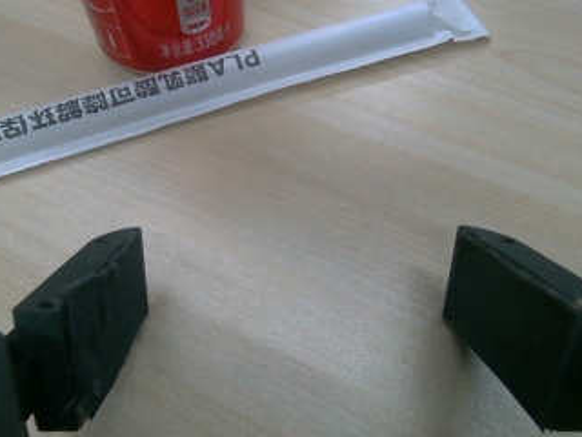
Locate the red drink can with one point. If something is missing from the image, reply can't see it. column 166, row 31
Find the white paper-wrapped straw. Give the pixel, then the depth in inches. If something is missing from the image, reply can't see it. column 148, row 101, 4.9 in
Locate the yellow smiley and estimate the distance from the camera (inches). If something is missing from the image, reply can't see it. can't see it
